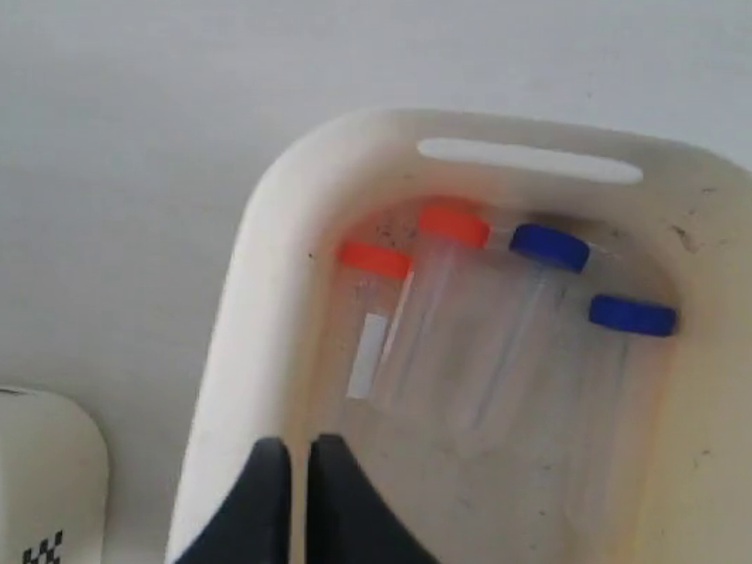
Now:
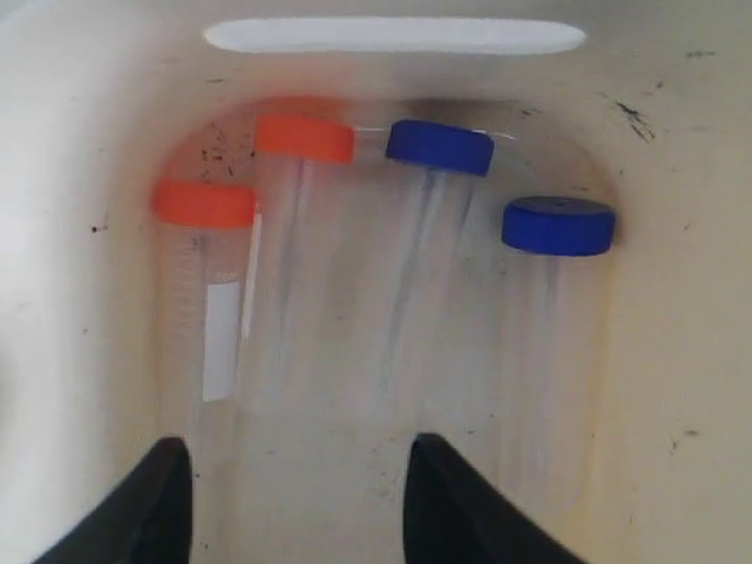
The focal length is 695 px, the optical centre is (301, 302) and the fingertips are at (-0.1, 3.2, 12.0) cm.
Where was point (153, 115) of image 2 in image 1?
[361, 191]
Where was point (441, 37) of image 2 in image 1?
[557, 159]
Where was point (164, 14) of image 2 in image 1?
[402, 127]
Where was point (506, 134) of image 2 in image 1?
[600, 246]
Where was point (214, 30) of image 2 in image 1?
[424, 141]
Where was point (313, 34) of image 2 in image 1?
[480, 149]
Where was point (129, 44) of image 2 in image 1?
[375, 142]
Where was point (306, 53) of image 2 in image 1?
[472, 161]
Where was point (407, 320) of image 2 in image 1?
[507, 371]
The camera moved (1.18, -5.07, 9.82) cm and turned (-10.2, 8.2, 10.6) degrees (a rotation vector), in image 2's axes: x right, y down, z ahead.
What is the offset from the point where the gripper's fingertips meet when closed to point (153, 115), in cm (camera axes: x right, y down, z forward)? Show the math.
In image 1: (361, 191)
Lens distortion: small
Without the rotation = (361, 191) rotated by (10.2, -8.2, -10.6) degrees = (228, 59)
Parallax in x = 228 − 153 = 75 px
Pixels from centre = 228 − 301 = -73 px
Depth = (focal length × move right − pixels from centre × move ahead) ÷ parallax = (695 × 1.18 − (-73) × 9.82) ÷ 75 = (820.1 − (-716.86)) ÷ 75 = 1536.96 ÷ 75 = 20.5 cm
Right of the camera = (x − centre x) × depth ÷ focal length = (153 − 301) × 20.5 ÷ 695 = -4.4 cm
Down from the camera = (y − centre y) × depth ÷ focal length = (115 − 302) × 20.5 ÷ 695 = -5.5 cm
From the fingertips = (right, down, depth) − fingertips = (-4.4, -5.5, 20.5) − (-0.1, 3.2, 12.0) = (-4.3, -8.7, 8.5) cm
Between the fingers? no
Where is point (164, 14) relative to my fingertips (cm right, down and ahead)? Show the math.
In image 1: (402, 127)
Lens distortion: small
Without the rotation = (402, 127) rotated by (10.2, -8.2, -10.6) degrees = (258, -17)
Parallax in x = 258 − 164 = 94 px
Pixels from centre = 258 − 301 = -43 px
Depth = (focal length × move right − pixels from centre × move ahead) ÷ parallax = (695 × 1.18 − (-43) × 9.82) ÷ 94 = (820.1 − (-422.26)) ÷ 94 = 1242.36 ÷ 94 = 13.2 cm
Right of the camera = (x − centre x) × depth ÷ focal length = (164 − 301) × 13.2 ÷ 695 = -2.6 cm
Down from the camera = (y − centre y) × depth ÷ focal length = (14 − 302) × 13.2 ÷ 695 = -5.5 cm
From the fingertips = (right, down, depth) − fingertips = (-2.6, -5.5, 13.2) − (-0.1, 3.2, 12.0) = (-2.5, -8.7, 1.2) cm
Between the fingers? no
